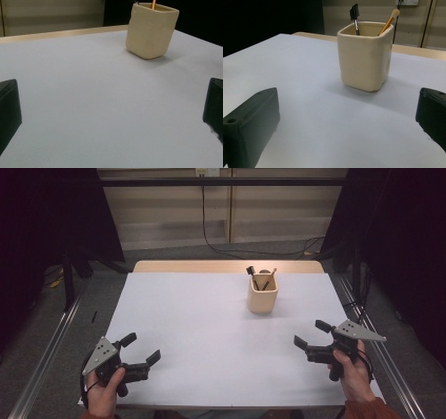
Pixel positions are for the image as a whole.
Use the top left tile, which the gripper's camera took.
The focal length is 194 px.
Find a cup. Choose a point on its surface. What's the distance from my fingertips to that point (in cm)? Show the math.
Where the fingertips would meet: at (110, 84), depth: about 11.2 cm
Cup: at (151, 29), depth: about 40.3 cm
Ahead = object depth - fingertip depth = 40.3 - 11.2 = 29.1 cm
Right of the fingertips: about 11.2 cm
Down from the fingertips: about -9.7 cm
Total distance = sqrt(ahead^2 + right^2 + down^2) = sqrt(29.1^2 + 11.2^2 + (-9.7)^2) = 32.7 cm
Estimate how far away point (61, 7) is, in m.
1.654
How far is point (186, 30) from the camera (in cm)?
105.6
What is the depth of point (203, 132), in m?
0.255
